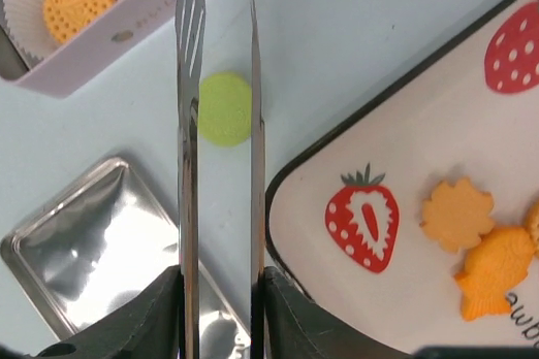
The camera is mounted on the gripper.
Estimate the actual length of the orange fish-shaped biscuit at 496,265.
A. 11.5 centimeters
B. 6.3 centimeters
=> B
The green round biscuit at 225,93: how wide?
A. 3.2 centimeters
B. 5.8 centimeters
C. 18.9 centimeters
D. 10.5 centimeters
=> A
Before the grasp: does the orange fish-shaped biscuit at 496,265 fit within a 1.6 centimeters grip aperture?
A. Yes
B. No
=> B
